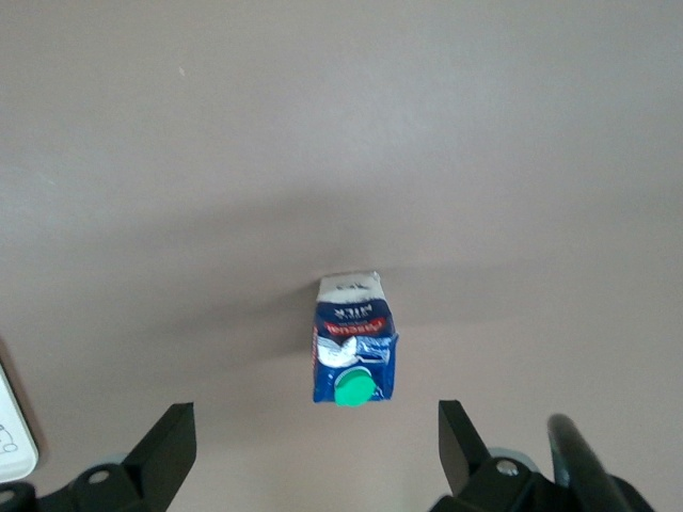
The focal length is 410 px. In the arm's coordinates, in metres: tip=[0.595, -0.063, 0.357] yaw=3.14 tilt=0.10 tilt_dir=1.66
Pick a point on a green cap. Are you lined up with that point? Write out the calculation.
Green cap: pixel (354, 388)
Spot straight below the gripper: (329, 244)
Error right in the image ≈ 0.022 m
Error up in the image ≈ -0.086 m
Image right, in the arm's axes = (cos(yaw), sin(yaw)) = (cos(3.14), sin(3.14)) = (-1.000, 0.002)
Image up, in the arm's axes = (-sin(yaw), cos(yaw)) = (-0.002, -1.000)
Move = error right * image right + error up * image up = 0.022 * (-1.000, 0.002) + (-0.086) * (-0.002, -1.000) = (-0.022, 0.086) m
Goal = tip + move = (0.595, -0.063) + (-0.022, 0.086) = (0.573, 0.023) m
Length of the move = sqrt((-0.022)^2 + 0.086^2) = 0.089 m
Lined up (within 0.02 m)? 0.089 >= 0.02, so no
